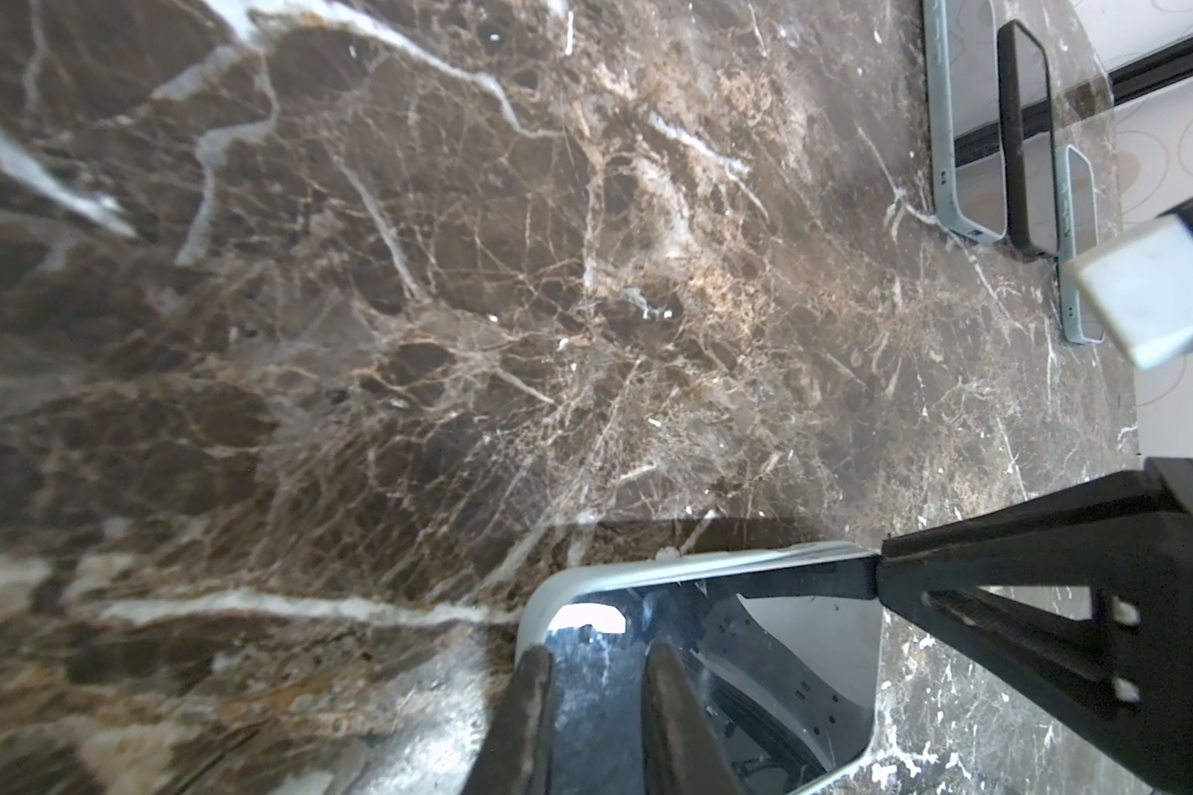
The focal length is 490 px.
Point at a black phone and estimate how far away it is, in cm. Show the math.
Location: (1024, 79)
Edges: (1019, 21), (1036, 256)
Apparent size = √((1036 - 1019)² + (256 - 21)²) = 236 px
Real size ≈ 15.7 cm
Depth = focal length · real size / apparent size = 490 · 15.7 / 236 = 32.6 cm
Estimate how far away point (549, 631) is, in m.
0.11
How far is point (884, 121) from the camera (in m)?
0.25
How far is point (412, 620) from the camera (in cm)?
10.7
